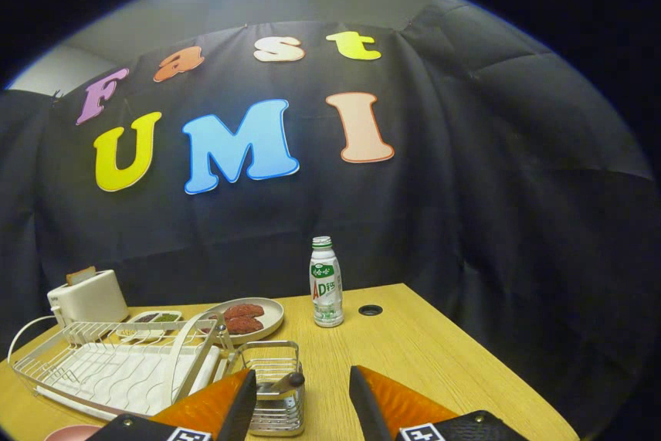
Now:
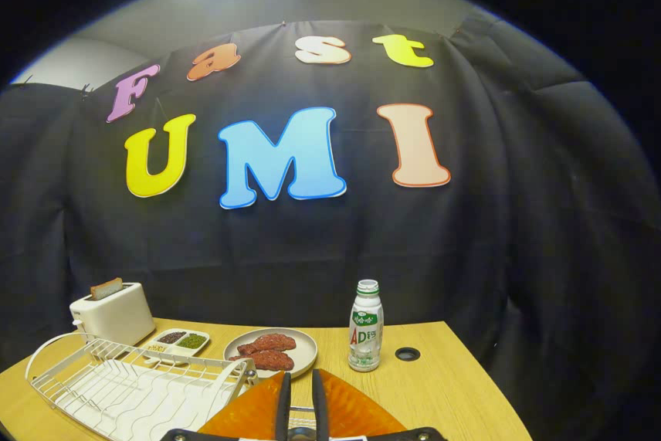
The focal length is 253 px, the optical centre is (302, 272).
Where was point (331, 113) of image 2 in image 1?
[284, 104]
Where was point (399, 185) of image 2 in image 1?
[347, 162]
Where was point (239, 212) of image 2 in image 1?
[203, 196]
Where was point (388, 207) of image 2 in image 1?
[339, 182]
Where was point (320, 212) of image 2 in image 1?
[276, 190]
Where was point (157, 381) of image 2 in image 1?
[132, 354]
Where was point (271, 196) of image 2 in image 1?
[232, 179]
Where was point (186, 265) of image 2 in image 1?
[155, 251]
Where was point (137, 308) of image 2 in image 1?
[111, 293]
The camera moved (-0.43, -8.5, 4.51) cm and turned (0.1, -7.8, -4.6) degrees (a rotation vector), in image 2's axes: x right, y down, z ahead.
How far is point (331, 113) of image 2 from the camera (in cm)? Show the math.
Match in image 1: (284, 104)
Lens distortion: too large to triangulate
Depth by eye ≈ 54.2 cm
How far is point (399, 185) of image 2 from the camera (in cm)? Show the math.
Match in image 1: (347, 162)
Lens distortion: too large to triangulate
Depth by eye ≈ 56.8 cm
